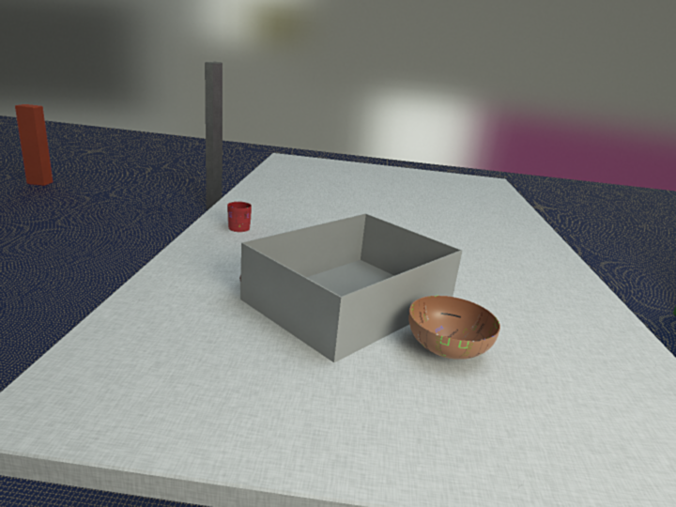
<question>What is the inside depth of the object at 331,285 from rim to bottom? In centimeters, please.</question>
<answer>8.5</answer>
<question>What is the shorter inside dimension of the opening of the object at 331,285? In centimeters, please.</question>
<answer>18.6</answer>
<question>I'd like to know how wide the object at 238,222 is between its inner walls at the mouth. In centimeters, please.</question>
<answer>4.2</answer>
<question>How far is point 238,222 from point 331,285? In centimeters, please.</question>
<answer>26.6</answer>
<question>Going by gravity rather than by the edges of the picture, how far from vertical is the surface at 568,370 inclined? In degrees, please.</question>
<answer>90</answer>
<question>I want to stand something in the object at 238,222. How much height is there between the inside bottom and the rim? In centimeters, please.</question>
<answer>4.4</answer>
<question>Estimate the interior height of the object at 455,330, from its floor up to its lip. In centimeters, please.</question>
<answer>4.4</answer>
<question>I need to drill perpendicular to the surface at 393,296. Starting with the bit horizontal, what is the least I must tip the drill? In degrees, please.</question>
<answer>0</answer>
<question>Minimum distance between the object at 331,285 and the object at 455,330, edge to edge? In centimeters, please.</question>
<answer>1.2</answer>
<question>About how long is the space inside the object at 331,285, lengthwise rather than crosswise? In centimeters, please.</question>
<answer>24.7</answer>
